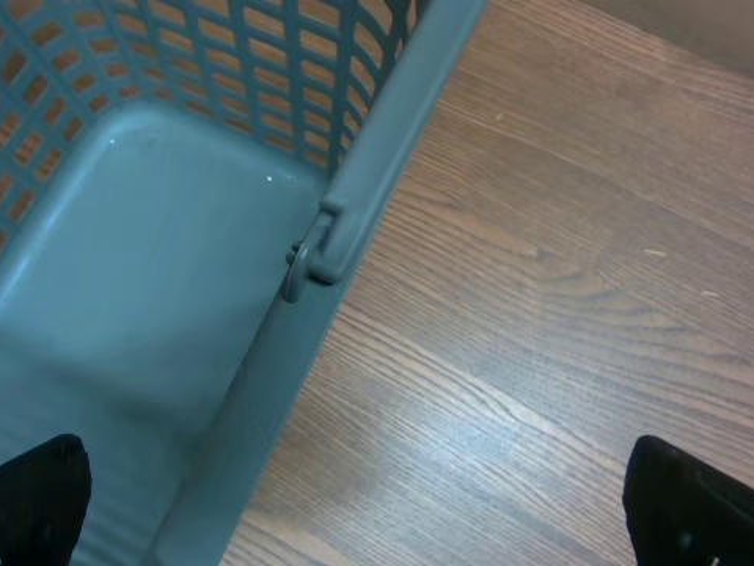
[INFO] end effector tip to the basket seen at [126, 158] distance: 397mm
